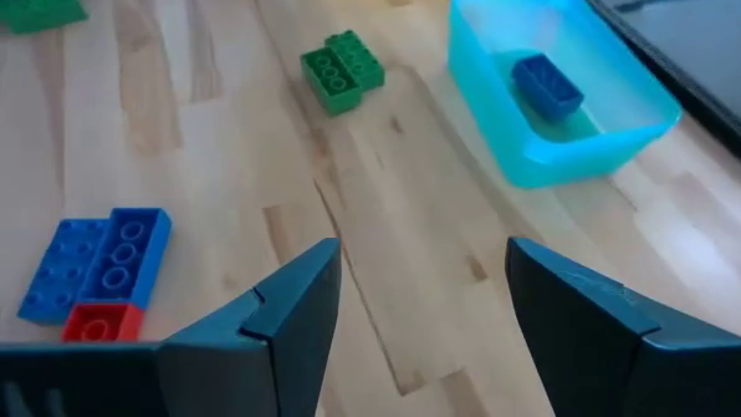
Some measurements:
the 3d offset from hand to the blue block seen at (65,265) in hand frame
No need to be exact.
Answer: left: 21 cm, then down: 7 cm, then forward: 12 cm
How much should the claw move across and up or down to aim at the green block seen at (336,86)? No need to be exact.
Answer: left: 6 cm, then up: 2 cm
If you want to line up with the shorter red block seen at (101,323), is it a left or a right move?
Answer: left
I need the approach-axis distance from the fingertips to the green block seen at (336,86). No need to be exact.
Answer: roughly 27 cm
Looking at this photo, what's the depth of the shorter red block seen at (101,323)? No need to be exact.
Answer: roughly 23 cm
Up or down relative to the camera picture to get the arm pointing at the shorter red block seen at (101,323)?
Answer: down
